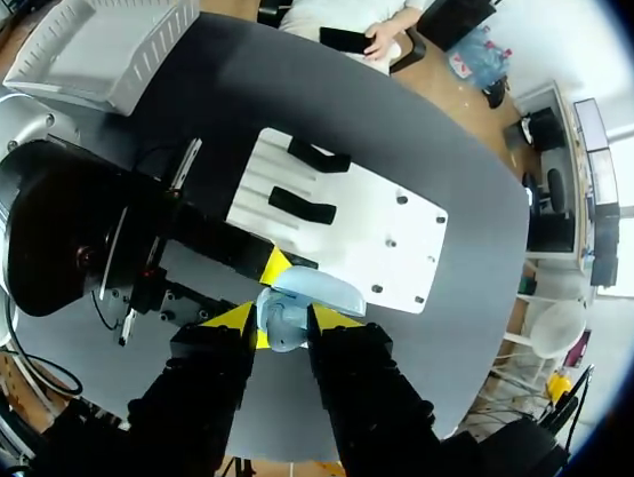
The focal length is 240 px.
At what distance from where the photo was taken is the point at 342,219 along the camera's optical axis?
0.942 ft

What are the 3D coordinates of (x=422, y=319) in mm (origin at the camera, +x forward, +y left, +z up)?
(340, -166, -128)

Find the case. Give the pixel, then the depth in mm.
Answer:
[311, 293], 109 mm

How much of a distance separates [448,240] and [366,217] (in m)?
0.165

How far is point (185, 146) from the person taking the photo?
4.17 inches

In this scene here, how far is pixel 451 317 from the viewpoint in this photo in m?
0.363

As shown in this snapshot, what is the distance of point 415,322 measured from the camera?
33.5 cm

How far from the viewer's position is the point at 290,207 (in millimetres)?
248

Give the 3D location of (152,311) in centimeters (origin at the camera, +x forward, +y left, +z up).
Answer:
(23.0, 19.1, -9.2)

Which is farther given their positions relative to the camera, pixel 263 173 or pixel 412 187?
pixel 412 187

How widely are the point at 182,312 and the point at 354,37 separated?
2.502ft

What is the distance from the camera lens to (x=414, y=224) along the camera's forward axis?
0.320 meters

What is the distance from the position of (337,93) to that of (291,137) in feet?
0.387

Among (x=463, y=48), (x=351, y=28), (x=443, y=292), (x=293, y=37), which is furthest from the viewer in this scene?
(x=463, y=48)

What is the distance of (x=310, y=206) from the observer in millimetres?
255

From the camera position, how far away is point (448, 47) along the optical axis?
4.349 ft

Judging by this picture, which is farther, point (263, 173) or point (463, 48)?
point (463, 48)

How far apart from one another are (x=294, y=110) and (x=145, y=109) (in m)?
0.197
